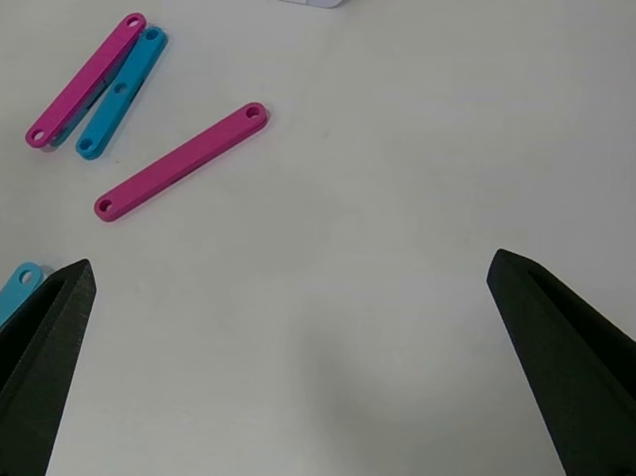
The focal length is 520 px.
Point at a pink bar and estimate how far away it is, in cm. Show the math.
Position in the image: (236, 128)
Endpoints: (98, 214), (265, 109)
Size in the image = √((265 - 98)² + (214 - 109)²) = 197 px
Real size ≈ 12.7 cm
Depth = focal length · real size / size in the image = 520 · 12.7 / 197 = 33.5 cm
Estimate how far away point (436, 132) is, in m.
0.31
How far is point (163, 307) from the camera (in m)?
0.30
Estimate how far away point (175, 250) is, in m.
0.32
